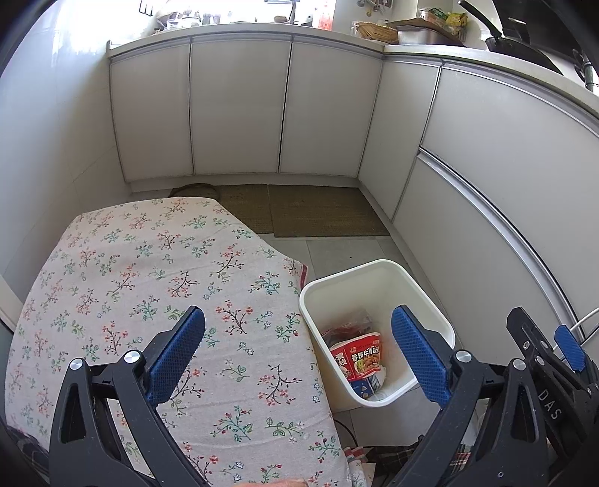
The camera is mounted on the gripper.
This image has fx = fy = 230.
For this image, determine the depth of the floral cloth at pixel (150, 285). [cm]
31.9 cm
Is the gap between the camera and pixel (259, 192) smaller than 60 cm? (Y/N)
N
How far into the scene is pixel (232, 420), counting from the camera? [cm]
20.0 cm
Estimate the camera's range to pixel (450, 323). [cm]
51.7 cm
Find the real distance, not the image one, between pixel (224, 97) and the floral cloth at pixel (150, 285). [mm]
784 mm
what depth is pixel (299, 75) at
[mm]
737 mm
